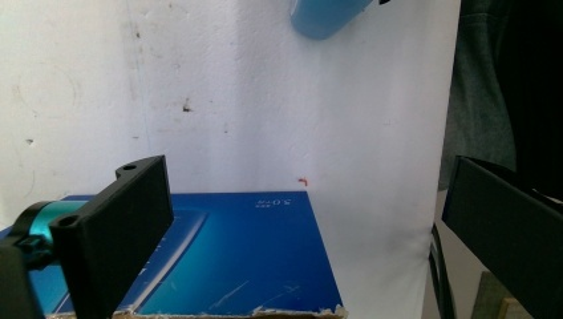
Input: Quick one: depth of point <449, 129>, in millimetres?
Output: about 372 millimetres
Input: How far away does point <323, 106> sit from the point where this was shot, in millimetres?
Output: about 281 millimetres
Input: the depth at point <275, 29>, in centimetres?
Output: about 26 centimetres
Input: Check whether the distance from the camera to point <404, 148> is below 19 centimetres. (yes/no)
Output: no
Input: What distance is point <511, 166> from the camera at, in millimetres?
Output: about 377 millimetres
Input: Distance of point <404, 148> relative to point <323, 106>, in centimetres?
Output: about 10 centimetres
